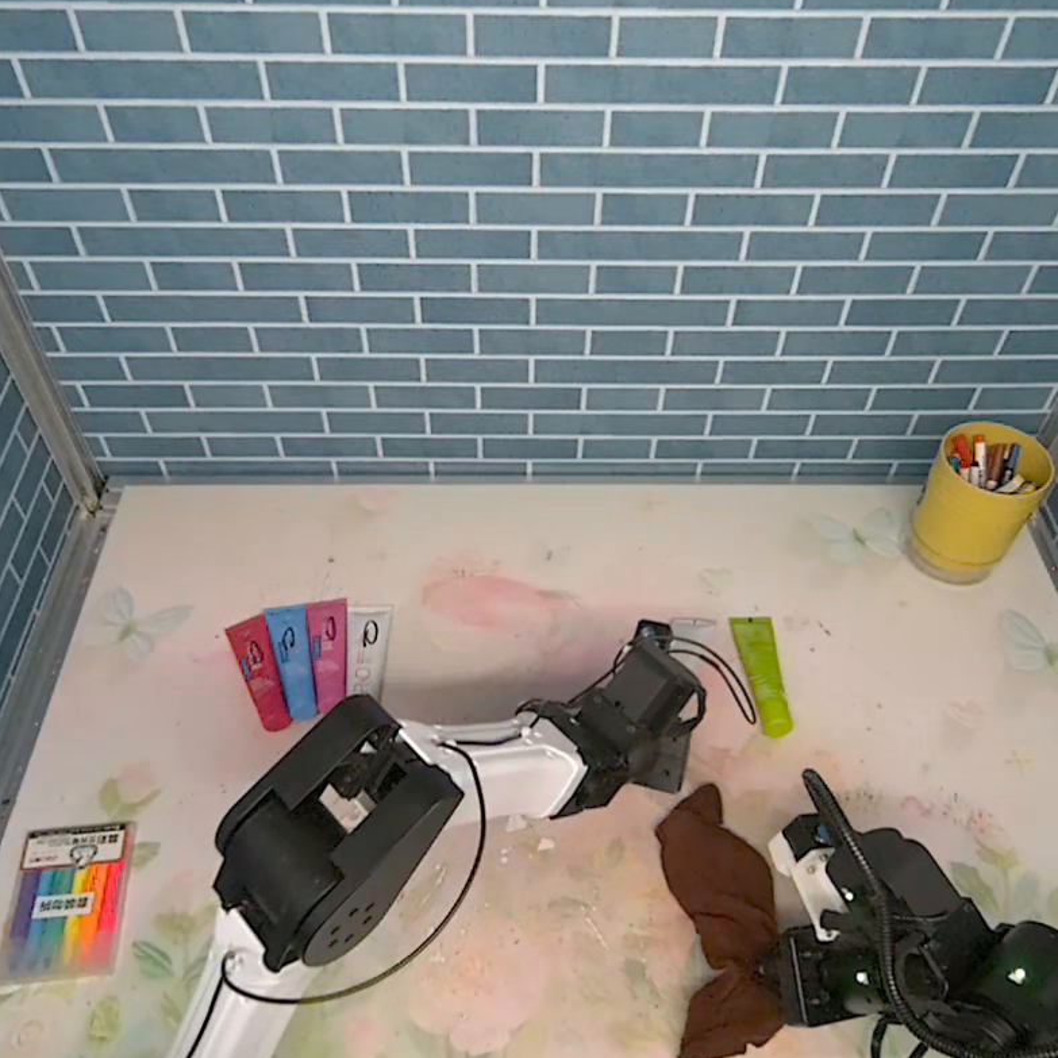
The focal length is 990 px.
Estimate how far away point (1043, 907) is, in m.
0.901
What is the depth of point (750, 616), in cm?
110.5
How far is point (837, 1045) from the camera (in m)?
0.824
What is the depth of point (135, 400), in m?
1.174
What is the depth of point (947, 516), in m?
1.053
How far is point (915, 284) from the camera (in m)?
1.059
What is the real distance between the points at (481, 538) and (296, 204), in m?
0.417
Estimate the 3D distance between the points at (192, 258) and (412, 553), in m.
0.394
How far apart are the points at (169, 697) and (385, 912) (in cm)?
54.4
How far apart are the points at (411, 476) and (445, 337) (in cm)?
21.9
